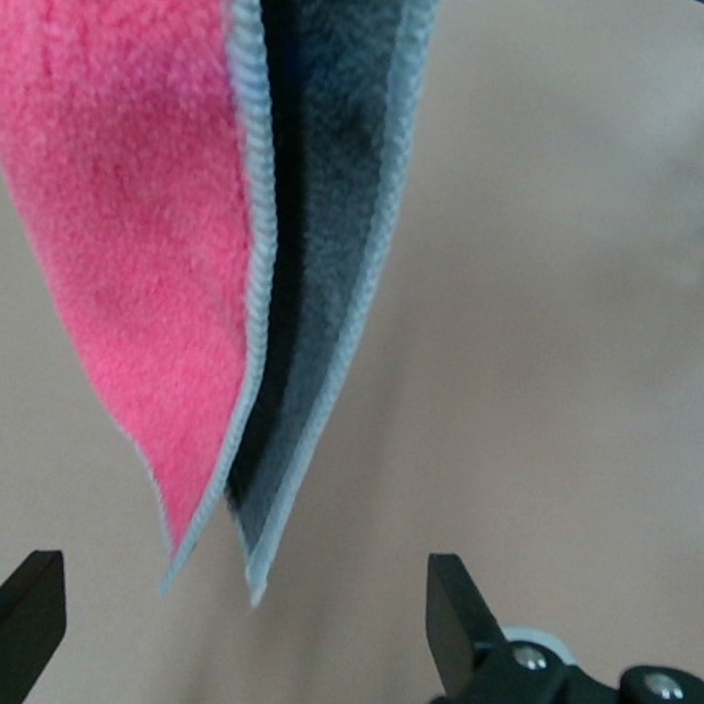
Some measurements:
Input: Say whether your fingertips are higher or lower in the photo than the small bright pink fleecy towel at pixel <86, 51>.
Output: Lower.
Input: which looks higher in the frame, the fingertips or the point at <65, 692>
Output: The fingertips.
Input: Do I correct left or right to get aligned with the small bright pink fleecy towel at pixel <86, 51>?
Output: Left.
